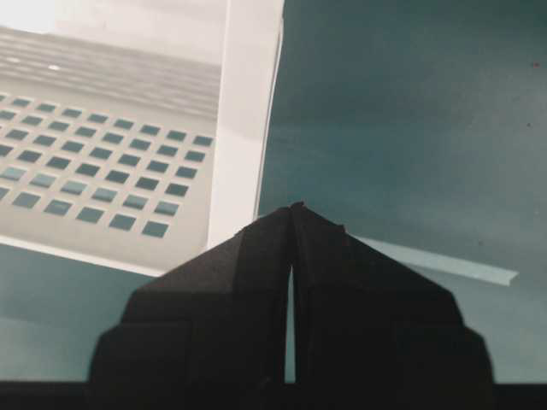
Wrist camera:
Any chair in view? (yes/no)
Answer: no
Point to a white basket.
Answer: (244, 102)
